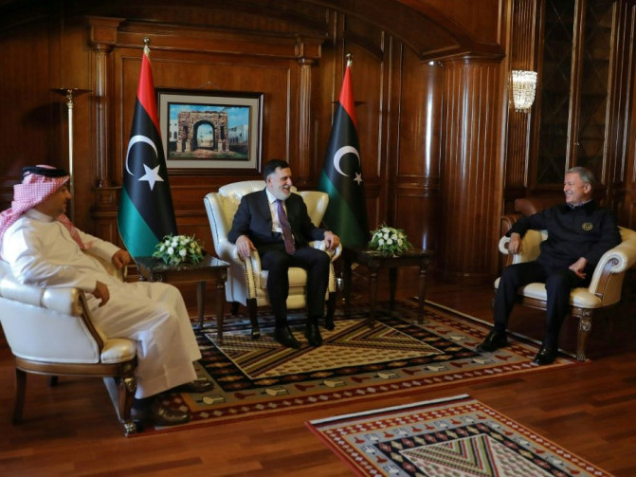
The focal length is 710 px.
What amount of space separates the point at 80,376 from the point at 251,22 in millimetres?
4409

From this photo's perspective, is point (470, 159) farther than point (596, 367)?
Yes

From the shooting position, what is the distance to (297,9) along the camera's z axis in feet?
22.3

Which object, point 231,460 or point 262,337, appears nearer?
point 231,460

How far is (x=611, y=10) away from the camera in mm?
7233

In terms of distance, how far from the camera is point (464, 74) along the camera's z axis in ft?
22.0

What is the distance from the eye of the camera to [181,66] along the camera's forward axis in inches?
251

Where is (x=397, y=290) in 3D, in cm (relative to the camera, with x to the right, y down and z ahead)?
(73, 48, 653)

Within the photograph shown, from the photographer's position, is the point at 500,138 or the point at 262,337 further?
the point at 500,138

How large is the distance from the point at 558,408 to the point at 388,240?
184 centimetres

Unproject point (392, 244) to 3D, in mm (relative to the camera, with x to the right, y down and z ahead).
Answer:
(539, 41, 5099)

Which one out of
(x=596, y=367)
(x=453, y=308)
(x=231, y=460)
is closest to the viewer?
(x=231, y=460)

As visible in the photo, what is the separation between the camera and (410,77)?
730 cm

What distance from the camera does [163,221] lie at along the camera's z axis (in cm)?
552

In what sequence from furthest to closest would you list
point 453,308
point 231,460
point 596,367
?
1. point 453,308
2. point 596,367
3. point 231,460

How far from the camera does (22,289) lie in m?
3.01

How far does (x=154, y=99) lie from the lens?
564 cm

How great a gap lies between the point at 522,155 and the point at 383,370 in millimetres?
3395

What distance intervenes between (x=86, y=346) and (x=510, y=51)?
4982mm

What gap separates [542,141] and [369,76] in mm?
1842

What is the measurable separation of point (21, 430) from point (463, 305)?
376 centimetres

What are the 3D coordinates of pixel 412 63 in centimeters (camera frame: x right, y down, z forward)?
(97, -180, 727)

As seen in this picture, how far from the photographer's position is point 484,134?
22.0ft
